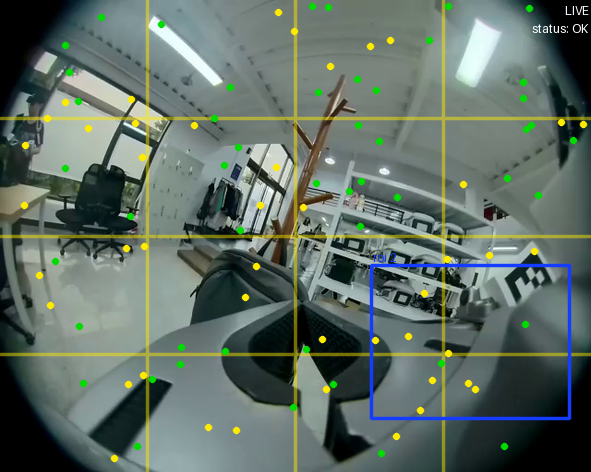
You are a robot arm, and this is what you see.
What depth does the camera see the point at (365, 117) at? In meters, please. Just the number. 1.5
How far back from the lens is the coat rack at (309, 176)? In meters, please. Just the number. 0.4
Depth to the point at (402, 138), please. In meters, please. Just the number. 1.4
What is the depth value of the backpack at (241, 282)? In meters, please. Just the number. 0.3
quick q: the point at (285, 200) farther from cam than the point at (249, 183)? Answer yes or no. Yes.
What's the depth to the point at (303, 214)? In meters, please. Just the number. 8.0
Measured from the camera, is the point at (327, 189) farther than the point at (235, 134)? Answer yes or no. Yes.
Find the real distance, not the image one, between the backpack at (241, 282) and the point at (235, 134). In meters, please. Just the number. 3.7
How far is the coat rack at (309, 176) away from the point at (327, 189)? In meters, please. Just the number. 7.6
